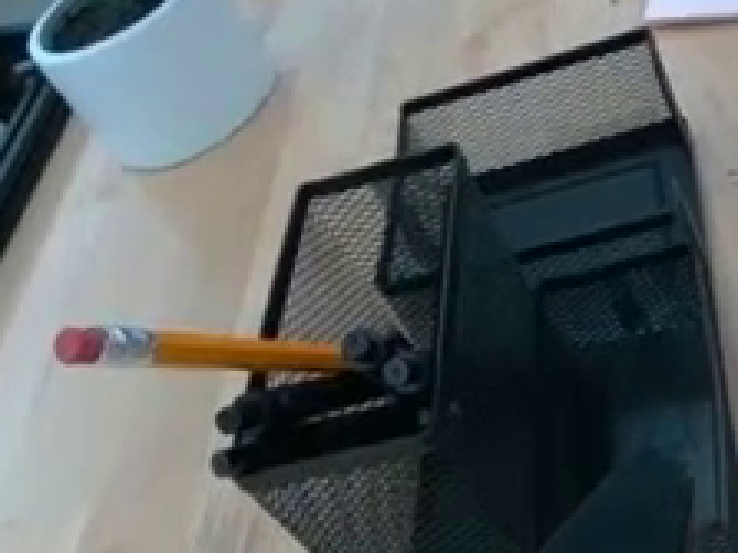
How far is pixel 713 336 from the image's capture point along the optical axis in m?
0.312

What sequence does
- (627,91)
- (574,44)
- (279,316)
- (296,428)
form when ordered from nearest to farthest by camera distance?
(296,428)
(279,316)
(627,91)
(574,44)

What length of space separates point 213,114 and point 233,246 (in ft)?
0.307

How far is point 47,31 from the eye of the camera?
22.75 inches

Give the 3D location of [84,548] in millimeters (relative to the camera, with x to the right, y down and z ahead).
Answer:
(-99, 98, 416)

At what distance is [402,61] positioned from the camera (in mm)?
549

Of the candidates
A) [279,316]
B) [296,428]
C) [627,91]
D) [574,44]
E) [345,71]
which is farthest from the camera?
[345,71]

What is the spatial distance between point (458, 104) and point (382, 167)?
11.0 centimetres

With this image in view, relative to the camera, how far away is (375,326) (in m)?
0.321

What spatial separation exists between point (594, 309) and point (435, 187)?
68 mm

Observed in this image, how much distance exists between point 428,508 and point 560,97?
191 millimetres

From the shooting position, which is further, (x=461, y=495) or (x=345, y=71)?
(x=345, y=71)

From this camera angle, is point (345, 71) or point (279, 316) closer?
point (279, 316)

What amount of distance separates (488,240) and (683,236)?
0.200 feet

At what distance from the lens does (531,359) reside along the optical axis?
12.35 inches

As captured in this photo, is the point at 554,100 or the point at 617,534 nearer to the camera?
the point at 617,534

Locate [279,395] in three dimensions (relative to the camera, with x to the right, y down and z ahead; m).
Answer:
(-0.019, 0.028, 0.259)

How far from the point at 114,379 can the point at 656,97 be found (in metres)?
0.253

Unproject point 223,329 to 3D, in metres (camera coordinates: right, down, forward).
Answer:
(-0.057, 0.022, 0.467)

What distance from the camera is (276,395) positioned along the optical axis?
0.259 meters

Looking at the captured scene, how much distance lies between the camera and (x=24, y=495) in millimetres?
452

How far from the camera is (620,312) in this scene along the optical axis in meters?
0.333

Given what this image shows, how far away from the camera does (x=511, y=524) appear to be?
0.279 m
